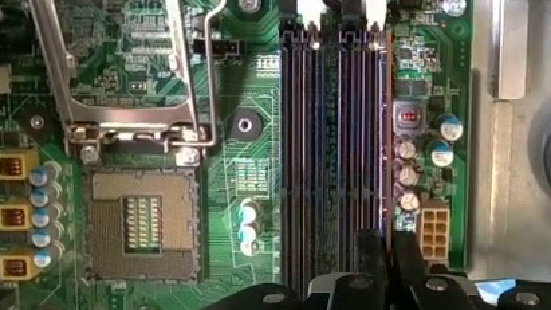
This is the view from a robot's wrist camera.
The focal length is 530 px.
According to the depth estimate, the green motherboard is 0.192 m from the camera.
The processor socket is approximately 0.040 m in width.
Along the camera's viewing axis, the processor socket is 0.192 m out.
